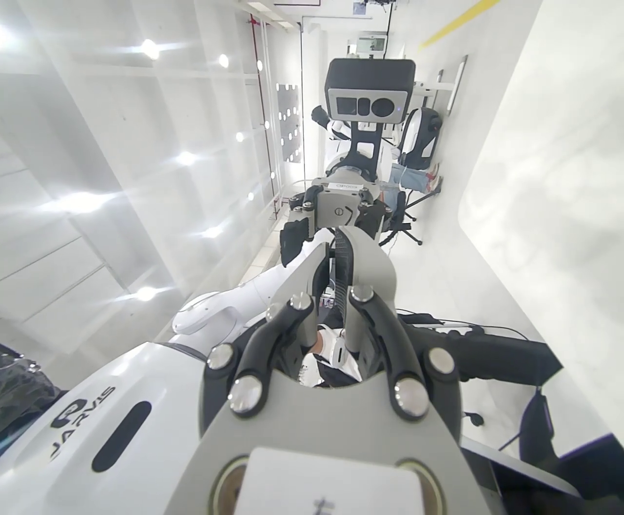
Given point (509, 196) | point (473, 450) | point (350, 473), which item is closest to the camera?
point (350, 473)

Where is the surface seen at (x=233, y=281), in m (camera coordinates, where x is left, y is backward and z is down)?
(2.349, -5.231, 0.975)

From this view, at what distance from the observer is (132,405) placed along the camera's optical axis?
297 mm

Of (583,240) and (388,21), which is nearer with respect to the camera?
(583,240)

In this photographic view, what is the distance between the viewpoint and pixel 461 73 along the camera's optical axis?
204.3 cm

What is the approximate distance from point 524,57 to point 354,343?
47.5 centimetres

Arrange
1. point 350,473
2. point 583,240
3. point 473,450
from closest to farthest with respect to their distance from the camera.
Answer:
point 350,473, point 583,240, point 473,450

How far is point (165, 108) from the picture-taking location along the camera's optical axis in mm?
3579

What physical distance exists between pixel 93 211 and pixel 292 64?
5343 mm

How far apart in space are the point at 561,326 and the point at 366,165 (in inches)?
10.34

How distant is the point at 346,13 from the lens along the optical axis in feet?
16.326

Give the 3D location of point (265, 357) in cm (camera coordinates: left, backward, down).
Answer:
(2.0, -6.5, 3.5)

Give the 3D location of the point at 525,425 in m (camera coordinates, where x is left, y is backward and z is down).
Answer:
(-0.558, -0.621, 0.530)

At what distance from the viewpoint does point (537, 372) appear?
2.040 feet

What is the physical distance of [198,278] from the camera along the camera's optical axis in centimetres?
437.9

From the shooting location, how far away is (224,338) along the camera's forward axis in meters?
0.514

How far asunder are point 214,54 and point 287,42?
2.054 meters

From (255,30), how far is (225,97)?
2.115 metres

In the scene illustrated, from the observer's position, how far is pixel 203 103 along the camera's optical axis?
4165mm

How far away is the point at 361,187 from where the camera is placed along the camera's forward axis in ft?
0.726

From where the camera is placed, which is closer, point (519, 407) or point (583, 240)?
point (583, 240)

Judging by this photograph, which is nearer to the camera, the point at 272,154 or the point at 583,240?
the point at 583,240

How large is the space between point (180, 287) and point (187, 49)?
4260 mm
